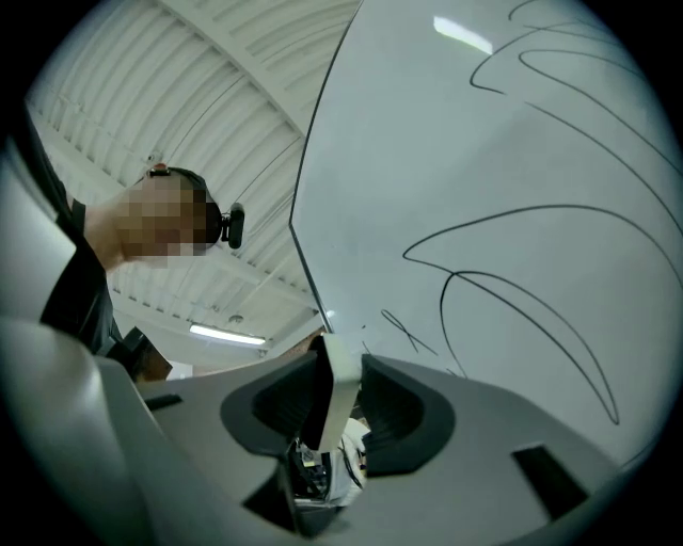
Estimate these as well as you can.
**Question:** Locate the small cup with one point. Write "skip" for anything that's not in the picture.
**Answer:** skip

